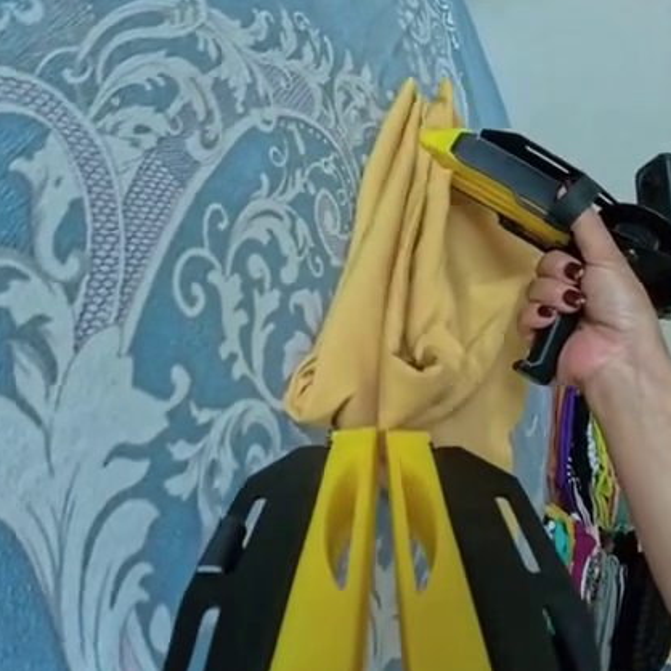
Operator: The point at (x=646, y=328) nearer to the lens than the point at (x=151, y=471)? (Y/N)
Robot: N
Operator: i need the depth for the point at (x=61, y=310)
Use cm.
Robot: 11.4 centimeters
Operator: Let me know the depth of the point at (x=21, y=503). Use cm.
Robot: 9.2 centimeters
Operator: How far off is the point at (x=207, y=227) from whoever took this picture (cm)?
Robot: 16.9 centimeters
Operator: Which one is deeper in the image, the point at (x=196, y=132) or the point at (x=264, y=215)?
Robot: the point at (x=264, y=215)
